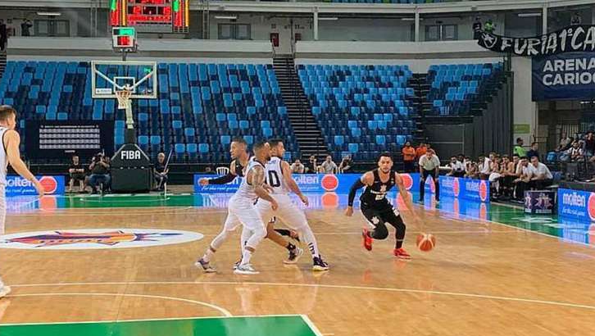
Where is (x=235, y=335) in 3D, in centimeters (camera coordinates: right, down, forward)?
(-52, 142, 674)

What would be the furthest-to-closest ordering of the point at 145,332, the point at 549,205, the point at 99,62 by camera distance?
1. the point at 99,62
2. the point at 549,205
3. the point at 145,332

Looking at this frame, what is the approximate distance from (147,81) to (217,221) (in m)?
18.2

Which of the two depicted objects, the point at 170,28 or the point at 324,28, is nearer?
the point at 170,28

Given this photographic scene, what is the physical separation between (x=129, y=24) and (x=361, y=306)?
27.4 meters

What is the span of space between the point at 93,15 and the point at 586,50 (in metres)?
22.5

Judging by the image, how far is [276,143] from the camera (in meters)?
10.7

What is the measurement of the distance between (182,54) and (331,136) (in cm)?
911

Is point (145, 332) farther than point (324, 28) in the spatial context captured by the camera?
No

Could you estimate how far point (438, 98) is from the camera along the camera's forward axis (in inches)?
1421

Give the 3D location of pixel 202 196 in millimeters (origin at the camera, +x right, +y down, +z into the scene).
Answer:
(-3161, 936, 26316)

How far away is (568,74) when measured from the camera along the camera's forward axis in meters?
34.3

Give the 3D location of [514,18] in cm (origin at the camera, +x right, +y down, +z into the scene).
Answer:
(1078, -744, 3950)

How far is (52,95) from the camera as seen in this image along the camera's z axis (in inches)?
1353

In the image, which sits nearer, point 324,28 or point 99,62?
point 99,62

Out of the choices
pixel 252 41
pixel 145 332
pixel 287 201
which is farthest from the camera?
pixel 252 41

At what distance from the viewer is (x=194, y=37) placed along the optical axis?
3970 centimetres

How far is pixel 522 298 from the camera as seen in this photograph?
8349 mm

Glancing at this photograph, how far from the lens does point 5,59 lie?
123ft

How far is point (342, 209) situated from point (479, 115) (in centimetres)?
1545

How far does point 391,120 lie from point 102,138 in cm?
1240

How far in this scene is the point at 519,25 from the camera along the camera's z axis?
1552 inches

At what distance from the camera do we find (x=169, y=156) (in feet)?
100
